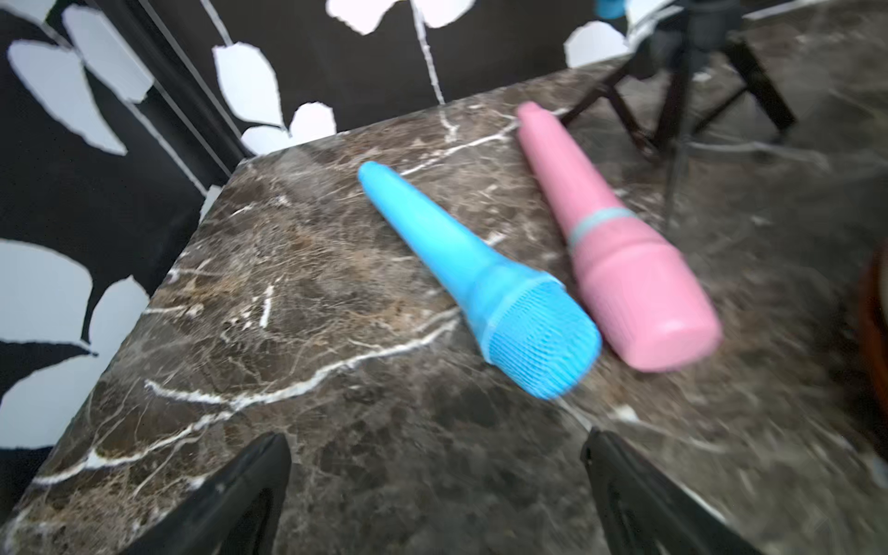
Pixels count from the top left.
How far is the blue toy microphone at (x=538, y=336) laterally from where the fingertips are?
The side offset from the fingertips to the blue toy microphone at (x=538, y=336) works out to 4.2 centimetres to the right.

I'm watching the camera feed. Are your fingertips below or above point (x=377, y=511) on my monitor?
In the photo, the fingertips are above point (x=377, y=511).

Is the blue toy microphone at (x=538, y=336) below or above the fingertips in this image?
The blue toy microphone at (x=538, y=336) appears above the fingertips in the image.

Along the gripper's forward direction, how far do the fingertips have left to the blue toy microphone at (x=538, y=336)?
The remaining forward travel before the fingers are even with the blue toy microphone at (x=538, y=336) is 4.1 centimetres.

